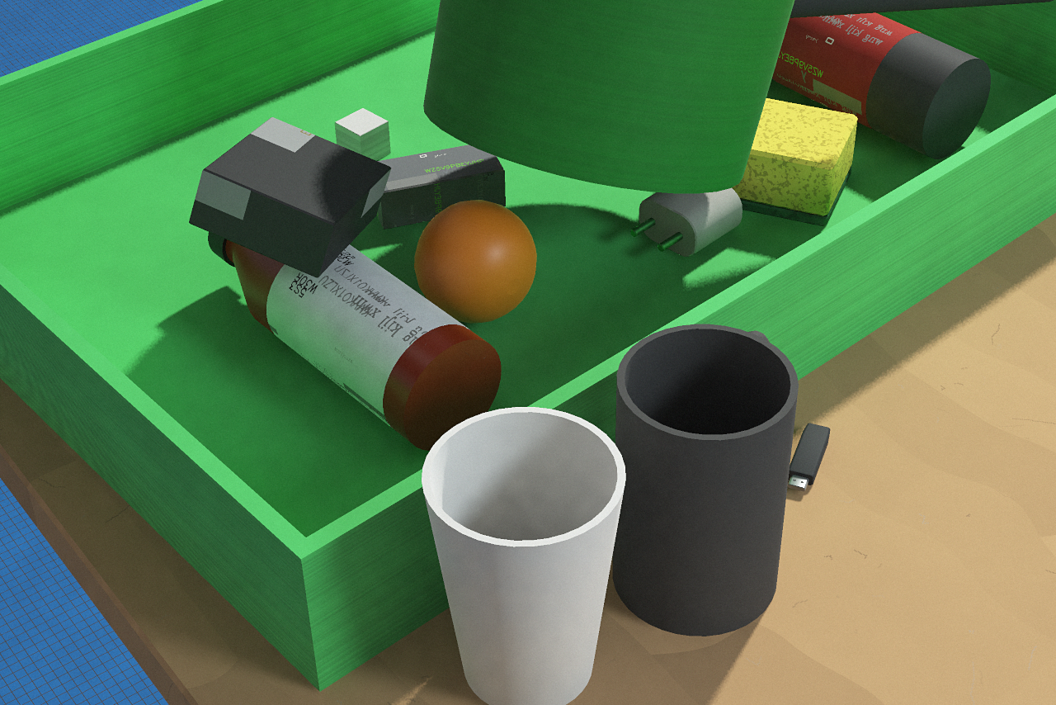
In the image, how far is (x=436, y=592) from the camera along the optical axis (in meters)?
0.696

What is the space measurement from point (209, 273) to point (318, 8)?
0.712ft

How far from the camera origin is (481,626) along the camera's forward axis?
631mm

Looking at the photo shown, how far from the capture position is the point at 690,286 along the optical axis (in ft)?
2.866

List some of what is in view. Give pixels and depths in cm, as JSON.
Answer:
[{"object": "cup", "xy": [533, 585], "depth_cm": 60.6}, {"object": "box", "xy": [289, 196], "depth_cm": 77.5}]

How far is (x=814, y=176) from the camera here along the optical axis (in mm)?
896

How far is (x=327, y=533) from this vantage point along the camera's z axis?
63.7 cm

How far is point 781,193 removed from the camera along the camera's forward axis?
0.910 meters

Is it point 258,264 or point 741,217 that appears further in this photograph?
point 741,217

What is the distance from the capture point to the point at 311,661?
0.667m

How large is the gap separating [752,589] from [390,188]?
1.078 feet

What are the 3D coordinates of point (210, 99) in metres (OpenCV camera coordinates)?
(-0.187, -0.149, 1.001)

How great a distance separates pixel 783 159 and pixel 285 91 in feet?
1.047

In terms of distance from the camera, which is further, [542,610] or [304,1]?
[304,1]

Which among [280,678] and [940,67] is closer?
[280,678]

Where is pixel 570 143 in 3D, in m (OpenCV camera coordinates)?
(0.019, -0.095, 0.776)

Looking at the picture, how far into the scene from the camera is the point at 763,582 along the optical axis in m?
0.690

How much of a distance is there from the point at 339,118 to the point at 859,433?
0.387 meters
